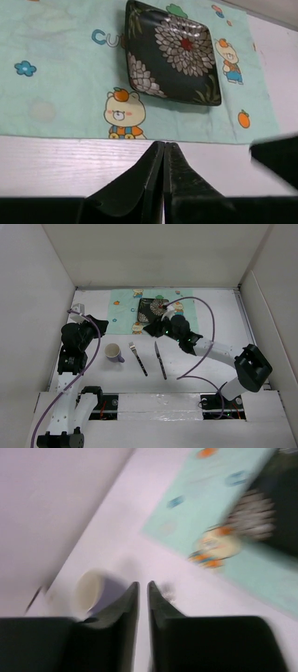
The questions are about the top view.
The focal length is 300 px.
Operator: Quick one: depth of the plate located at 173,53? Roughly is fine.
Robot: 22 in
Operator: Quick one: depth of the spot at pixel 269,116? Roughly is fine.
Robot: 25 in
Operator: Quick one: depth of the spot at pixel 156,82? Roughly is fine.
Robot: 20 in
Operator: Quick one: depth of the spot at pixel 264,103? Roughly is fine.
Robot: 25 in
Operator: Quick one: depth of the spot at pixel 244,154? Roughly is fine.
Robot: 22 in
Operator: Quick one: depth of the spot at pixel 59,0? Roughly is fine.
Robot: 20 in
